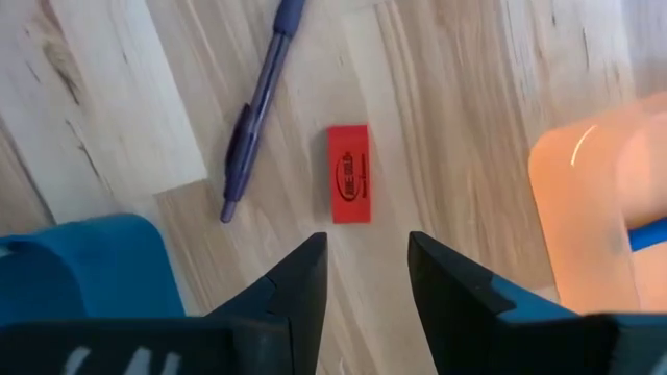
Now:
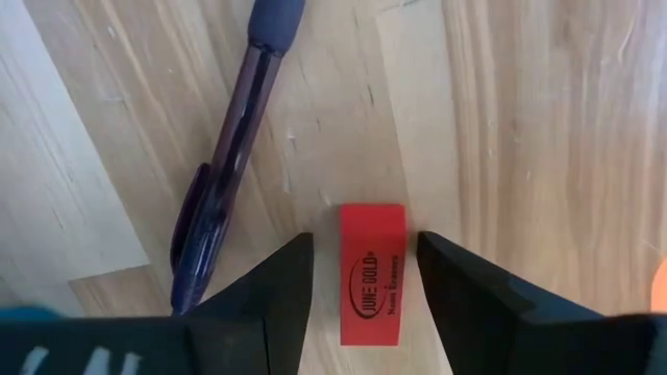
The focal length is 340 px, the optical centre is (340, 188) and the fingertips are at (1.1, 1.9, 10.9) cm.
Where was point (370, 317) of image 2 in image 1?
[351, 199]
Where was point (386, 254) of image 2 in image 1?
[358, 153]
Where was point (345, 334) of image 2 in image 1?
[336, 214]
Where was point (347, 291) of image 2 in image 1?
[335, 181]
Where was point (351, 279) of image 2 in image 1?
[337, 172]
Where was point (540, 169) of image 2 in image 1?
[444, 97]
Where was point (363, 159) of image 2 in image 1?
[339, 99]
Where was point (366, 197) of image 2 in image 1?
[343, 122]
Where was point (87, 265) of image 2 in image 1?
[166, 180]
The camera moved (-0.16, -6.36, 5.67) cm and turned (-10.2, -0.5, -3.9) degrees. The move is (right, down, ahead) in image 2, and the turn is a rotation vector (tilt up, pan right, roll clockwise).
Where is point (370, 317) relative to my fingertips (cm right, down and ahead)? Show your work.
Match in image 1: (351, 199)
Lens distortion: small
With the camera's turn undone = (351, 199) rotated by (10.2, 0.5, 3.9) degrees = (355, 139)
Disparity in y = 139 − 317 = -178 px
Pixels from centre = 139 − 188 = -49 px
Depth = (focal length × move down − pixels from centre × move ahead) / disparity = (340 × (-6.36) − (-49) × 5.67) / (-178) = (-2162.4 − (-277.83)) / (-178) = -1884.57 / (-178) = 10.6 cm
Right of the camera = (x − centre x) × depth / focal length = (370 − 340) × 10.6 / 340 = 0.9 cm
Down from the camera = (y − centre y) × depth / focal length = (317 − 188) × 10.6 / 340 = 4.0 cm
From the fingertips = (right, down, depth) − fingertips = (0.9, 4.0, 10.6) − (1.1, 1.9, 10.9) = (-0.2, 2.1, -0.3) cm
Is that point where the fingertips would close? no
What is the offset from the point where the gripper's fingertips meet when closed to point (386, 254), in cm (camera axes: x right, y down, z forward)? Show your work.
Match in image 1: (358, 153)
Lens distortion: small
With the camera's turn undone = (358, 153) rotated by (10.2, 0.5, 3.9) degrees = (366, 92)
Disparity in y = 92 − 254 = -162 px
Pixels from centre = 92 − 188 = -96 px
Depth = (focal length × move down − pixels from centre × move ahead) / disparity = (340 × (-6.36) − (-96) × 5.67) / (-162) = (-2162.4 − (-544.32)) / (-162) = -1618.08 / (-162) = 10.0 cm
Right of the camera = (x − centre x) × depth / focal length = (386 − 340) × 10.0 / 340 = 1.4 cm
Down from the camera = (y − centre y) × depth / focal length = (254 − 188) × 10.0 / 340 = 1.9 cm
From the fingertips = (right, down, depth) − fingertips = (1.4, 1.9, 10.0) − (1.1, 1.9, 10.9) = (0.3, 0.0, -0.9) cm
Is that point where the fingertips would close? yes
